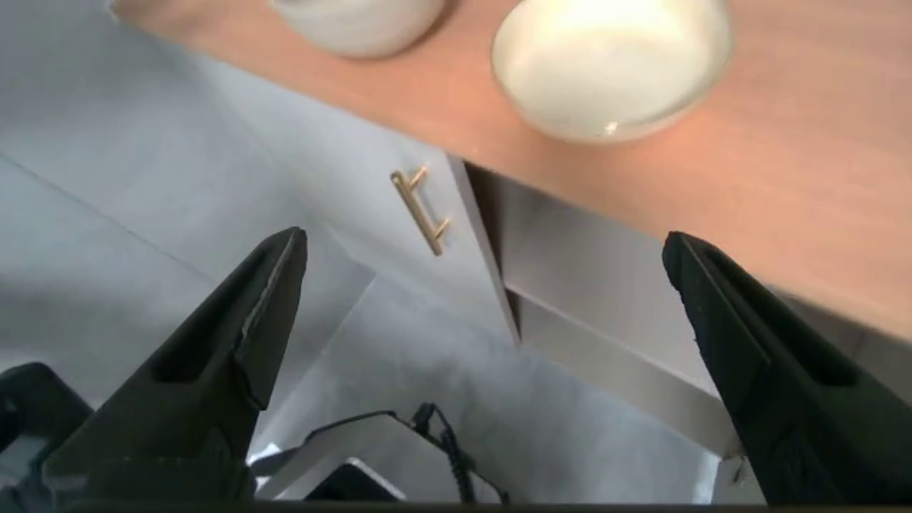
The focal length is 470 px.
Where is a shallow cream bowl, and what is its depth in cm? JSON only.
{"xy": [613, 64], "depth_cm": 29.4}
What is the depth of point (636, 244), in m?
0.628
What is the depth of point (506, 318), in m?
0.742
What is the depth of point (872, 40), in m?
0.271
